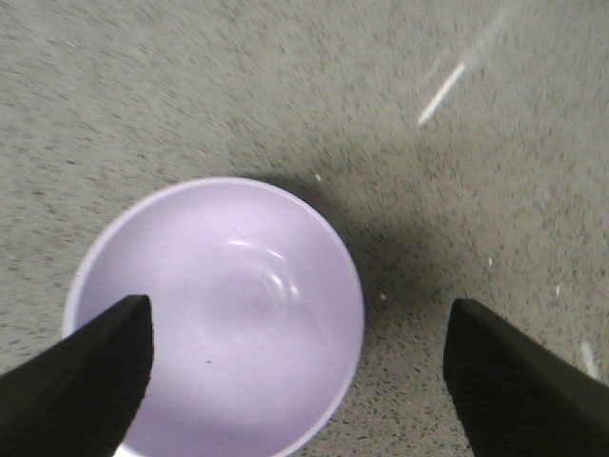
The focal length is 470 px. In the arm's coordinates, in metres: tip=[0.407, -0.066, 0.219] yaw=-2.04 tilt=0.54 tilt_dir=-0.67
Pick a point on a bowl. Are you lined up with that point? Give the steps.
Bowl: at (248, 276)
Where the gripper would land: (267, 309)
Offset right in the picture ≈ -0.010 m
Offset up in the picture ≈ 0.018 m
Picture right, in the arm's axes = (cos(yaw), sin(yaw)) = (cos(-2.04), sin(-2.04)) = (-0.452, -0.892)
Picture up, in the arm's axes = (-sin(yaw), cos(yaw)) = (0.892, -0.452)
Move = offset right * picture right + offset up * picture up = -0.010 * (-0.452, -0.892) + 0.018 * (0.892, -0.452) = (0.021, 0.001) m
Target = tip + move = (0.407, -0.066) + (0.021, 0.001) = (0.428, -0.065) m
Distance to move = sqrt(0.021^2 + 0.001^2) = 0.021 m
Lined up (within 0.02 m)? 0.021 >= 0.02, so no
